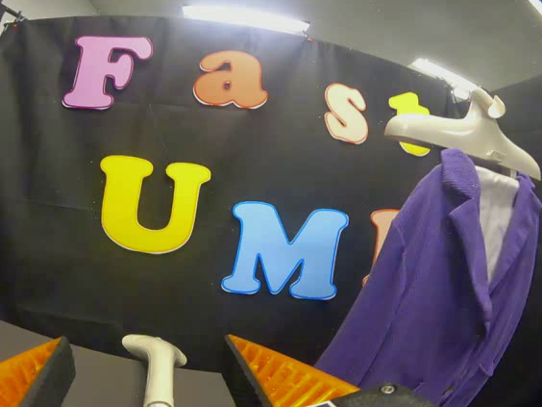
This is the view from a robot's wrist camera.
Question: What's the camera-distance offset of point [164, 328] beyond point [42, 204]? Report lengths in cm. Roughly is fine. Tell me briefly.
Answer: by 12 centimetres

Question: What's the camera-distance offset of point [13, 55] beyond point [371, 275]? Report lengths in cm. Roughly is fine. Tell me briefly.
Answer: by 25 centimetres

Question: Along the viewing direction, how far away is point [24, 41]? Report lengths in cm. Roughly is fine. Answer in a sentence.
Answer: Its depth is about 66 centimetres.

